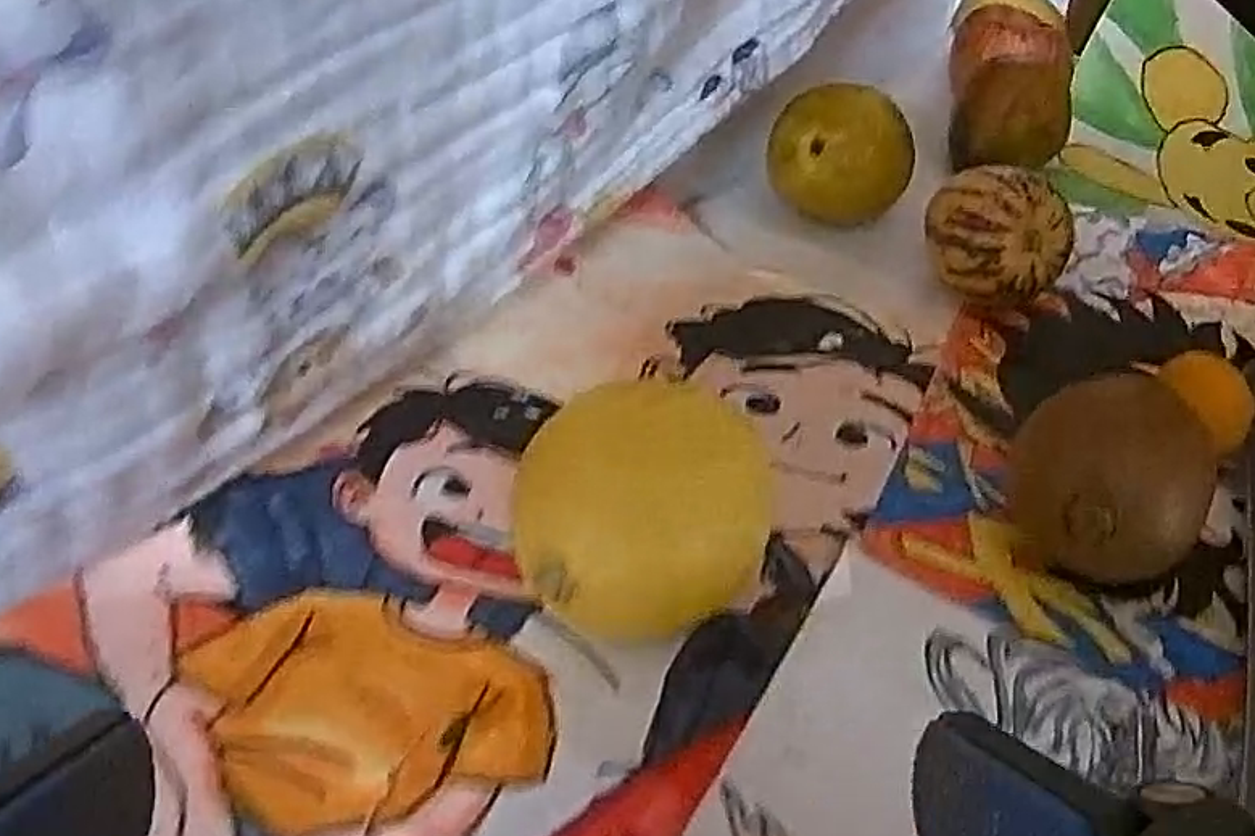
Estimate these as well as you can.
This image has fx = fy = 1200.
Q1. If this image had been mistakenly mirrored left-to-right, on which side of the brown kiwi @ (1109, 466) would the yellow round fruit @ (645, 495) appear, left or right?
A1. Right

Q2. If I drag the yellow round fruit @ (645, 495) straight away from the brown kiwi, which way does it move in the image, left or right?
A2. Left

